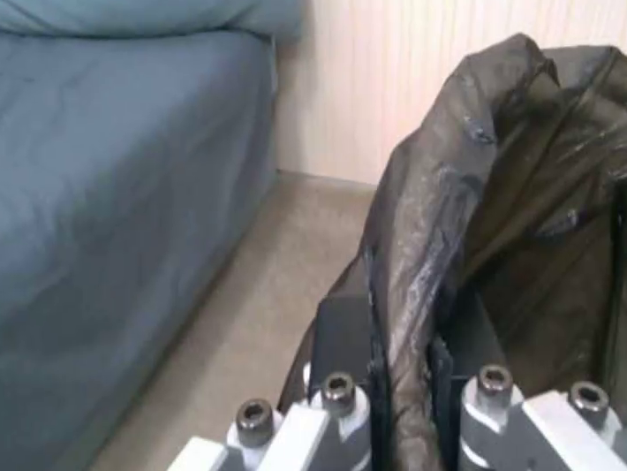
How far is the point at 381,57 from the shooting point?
2.971ft

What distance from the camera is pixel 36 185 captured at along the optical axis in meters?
0.513

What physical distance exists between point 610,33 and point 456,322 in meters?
0.846

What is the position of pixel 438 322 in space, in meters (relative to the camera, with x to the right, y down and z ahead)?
(0.033, 0.017, 0.112)

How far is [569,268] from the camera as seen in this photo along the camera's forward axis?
17.0 centimetres

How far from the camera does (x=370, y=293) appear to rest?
131 mm

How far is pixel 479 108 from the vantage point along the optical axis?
5.01 inches

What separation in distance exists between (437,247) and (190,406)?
2.096ft

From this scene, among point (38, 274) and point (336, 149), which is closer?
point (38, 274)

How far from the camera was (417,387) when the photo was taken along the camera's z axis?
10.3 centimetres

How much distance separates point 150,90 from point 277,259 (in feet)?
1.127

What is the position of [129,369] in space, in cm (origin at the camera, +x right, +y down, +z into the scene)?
(-23.8, 13.2, 58.0)

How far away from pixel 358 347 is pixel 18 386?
0.459 meters

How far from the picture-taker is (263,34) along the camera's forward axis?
85.7 centimetres

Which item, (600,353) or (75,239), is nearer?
(600,353)

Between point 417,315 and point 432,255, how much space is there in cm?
1.3

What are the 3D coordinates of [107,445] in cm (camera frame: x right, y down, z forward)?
(-29.9, 23.0, 64.5)

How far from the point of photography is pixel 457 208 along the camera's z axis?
0.383 ft

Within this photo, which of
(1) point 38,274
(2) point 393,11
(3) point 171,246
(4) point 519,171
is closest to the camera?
(4) point 519,171

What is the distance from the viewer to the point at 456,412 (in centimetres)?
10.0

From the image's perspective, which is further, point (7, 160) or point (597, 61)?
point (7, 160)

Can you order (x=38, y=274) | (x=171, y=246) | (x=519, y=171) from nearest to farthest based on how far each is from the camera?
1. (x=519, y=171)
2. (x=38, y=274)
3. (x=171, y=246)

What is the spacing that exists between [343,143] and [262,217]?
0.230m
